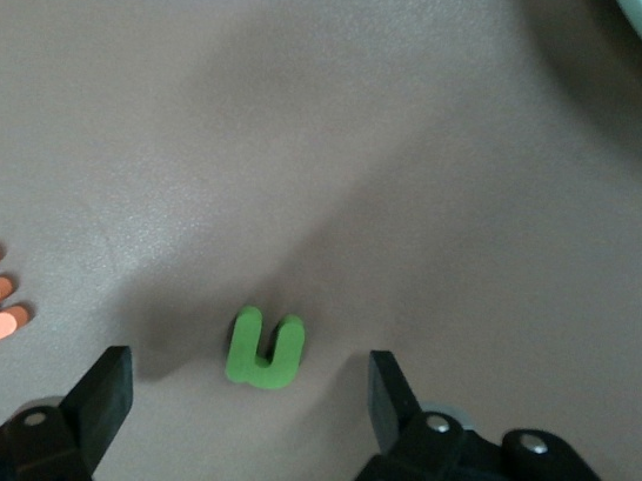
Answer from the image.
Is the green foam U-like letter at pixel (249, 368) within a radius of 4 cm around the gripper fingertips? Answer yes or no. Yes
